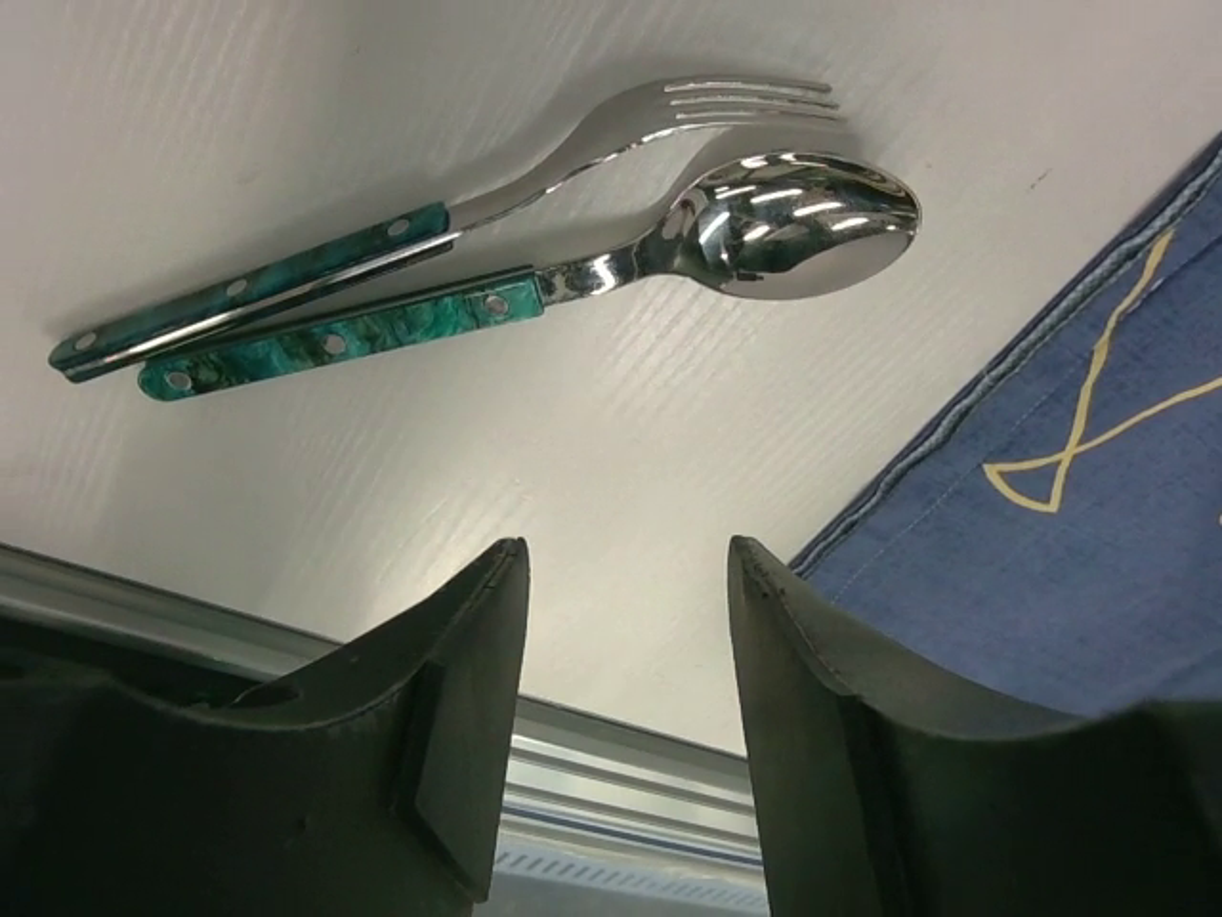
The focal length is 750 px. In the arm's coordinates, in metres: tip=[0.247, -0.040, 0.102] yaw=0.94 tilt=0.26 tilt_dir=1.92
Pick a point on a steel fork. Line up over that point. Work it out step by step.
Steel fork: at (287, 277)
Spot straight below the gripper: (583, 340)
Error right in the image ≈ -0.074 m
Error up in the image ≈ 0.030 m
Image right, in the arm's axes = (cos(yaw), sin(yaw)) = (cos(0.94), sin(0.94)) = (0.590, 0.808)
Image up, in the arm's axes = (-sin(yaw), cos(yaw)) = (-0.808, 0.590)
Move = error right × image right + error up × image up = -0.074 × (0.590, 0.808) + 0.030 × (-0.808, 0.590) = (-0.068, -0.042) m
Target = tip + move = (0.247, -0.040) + (-0.068, -0.042) = (0.179, -0.082) m
Length of the move = √((-0.068)² + (-0.042)²) = 0.080 m
Lined up before the move (within 0.02 m)? 0.080 ≥ 0.02, so no
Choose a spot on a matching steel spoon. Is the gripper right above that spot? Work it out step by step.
Matching steel spoon: at (804, 226)
Spot straight below the gripper: (583, 340)
Error right in the image ≈ 0.056 m
Error up in the image ≈ 0.039 m
Image right, in the arm's axes = (cos(yaw), sin(yaw)) = (cos(0.94), sin(0.94)) = (0.590, 0.808)
Image up, in the arm's axes = (-sin(yaw), cos(yaw)) = (-0.808, 0.590)
Move = error right × image right + error up × image up = 0.056 × (0.590, 0.808) + 0.039 × (-0.808, 0.590) = (0.002, 0.068) m
Target = tip + move = (0.247, -0.040) + (0.002, 0.068) = (0.249, 0.028) m
Length of the move = √(0.002² + 0.068²) = 0.068 m
Lined up (within 0.02 m)? 0.068 ≥ 0.02, so no
